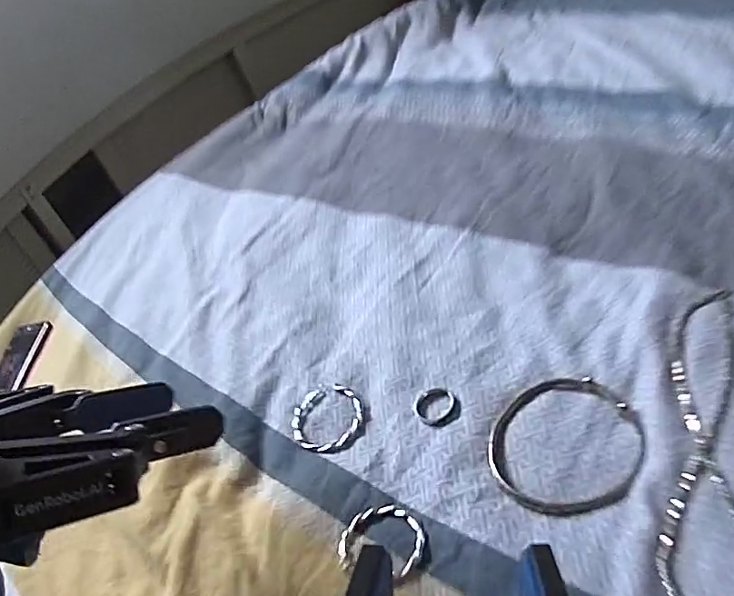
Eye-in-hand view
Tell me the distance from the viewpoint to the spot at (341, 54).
81.1 cm

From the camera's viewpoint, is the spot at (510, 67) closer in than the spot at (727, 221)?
No

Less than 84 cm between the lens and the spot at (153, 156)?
No

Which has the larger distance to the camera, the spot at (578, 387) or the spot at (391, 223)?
The spot at (391, 223)

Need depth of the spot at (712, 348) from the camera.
23.1 cm

